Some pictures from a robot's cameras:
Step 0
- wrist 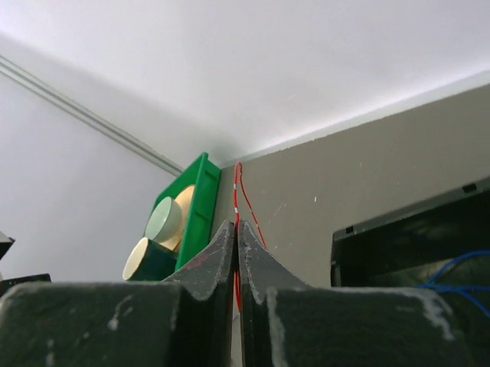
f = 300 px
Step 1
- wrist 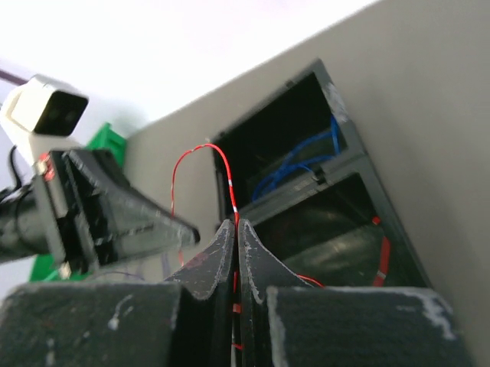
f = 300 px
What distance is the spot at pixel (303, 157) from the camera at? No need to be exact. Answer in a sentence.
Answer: Judging by eye, the spot at pixel (303, 157) is 0.34 metres from the camera.
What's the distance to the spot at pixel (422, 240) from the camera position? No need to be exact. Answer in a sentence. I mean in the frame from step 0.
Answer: The camera sees the spot at pixel (422, 240) at a depth of 0.23 metres.
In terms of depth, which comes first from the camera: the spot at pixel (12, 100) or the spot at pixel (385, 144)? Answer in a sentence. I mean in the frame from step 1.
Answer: When the spot at pixel (12, 100) and the spot at pixel (385, 144) are compared by distance to the camera, the closer is the spot at pixel (12, 100).
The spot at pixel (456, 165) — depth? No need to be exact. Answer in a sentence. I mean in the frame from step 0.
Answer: From where the picture was taken, the spot at pixel (456, 165) is about 0.29 metres away.
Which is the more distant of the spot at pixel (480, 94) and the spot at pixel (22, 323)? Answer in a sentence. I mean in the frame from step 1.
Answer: Measured from the camera, the farther of the spot at pixel (480, 94) and the spot at pixel (22, 323) is the spot at pixel (480, 94).
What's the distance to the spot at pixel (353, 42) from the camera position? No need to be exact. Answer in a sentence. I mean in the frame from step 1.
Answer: From the lens, the spot at pixel (353, 42) is about 0.37 metres away.
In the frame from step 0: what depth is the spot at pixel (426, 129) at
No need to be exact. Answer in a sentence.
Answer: Judging by eye, the spot at pixel (426, 129) is 0.34 metres from the camera.
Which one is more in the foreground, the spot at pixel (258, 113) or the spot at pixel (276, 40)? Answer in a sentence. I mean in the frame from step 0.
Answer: In the comparison between the spot at pixel (258, 113) and the spot at pixel (276, 40), the closer to the camera is the spot at pixel (276, 40).
